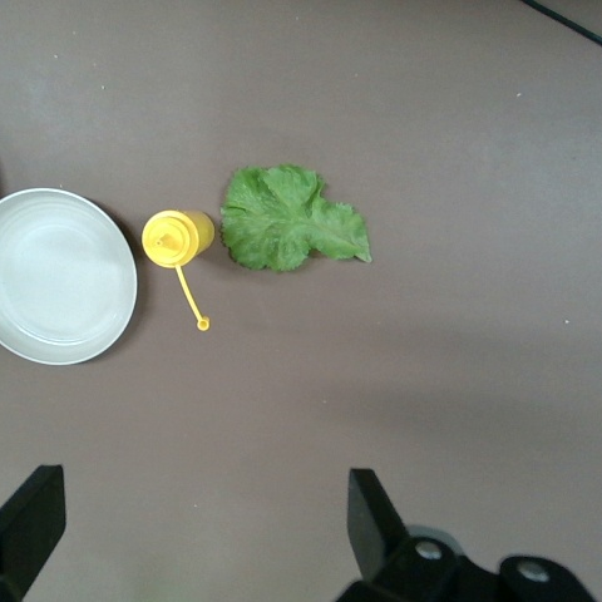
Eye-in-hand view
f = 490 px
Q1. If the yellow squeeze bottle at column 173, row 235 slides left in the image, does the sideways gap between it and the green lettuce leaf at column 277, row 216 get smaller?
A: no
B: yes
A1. A: no

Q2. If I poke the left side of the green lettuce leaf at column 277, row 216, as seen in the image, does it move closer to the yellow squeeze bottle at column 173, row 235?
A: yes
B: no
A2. B: no

